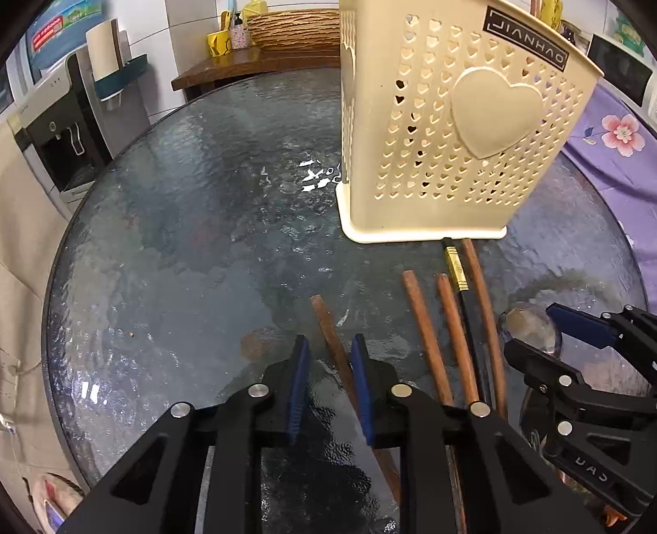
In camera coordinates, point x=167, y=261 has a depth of 16.1 cm.
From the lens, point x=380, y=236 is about 16.5 cm away.
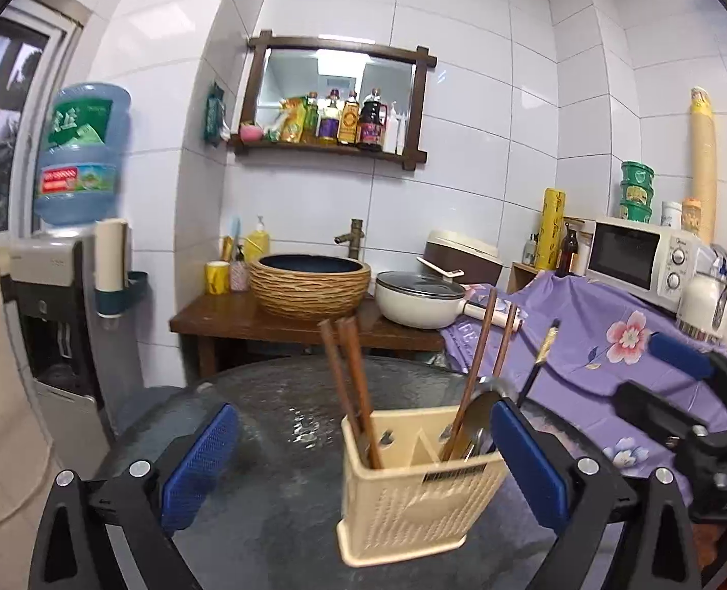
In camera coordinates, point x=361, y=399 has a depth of 23.2 cm.
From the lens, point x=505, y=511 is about 29.7 cm away.
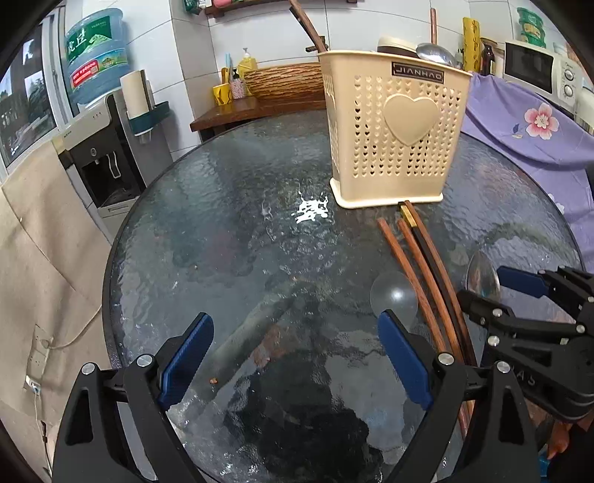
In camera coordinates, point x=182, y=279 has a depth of 19.4 cm.
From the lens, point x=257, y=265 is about 19.5 cm away.
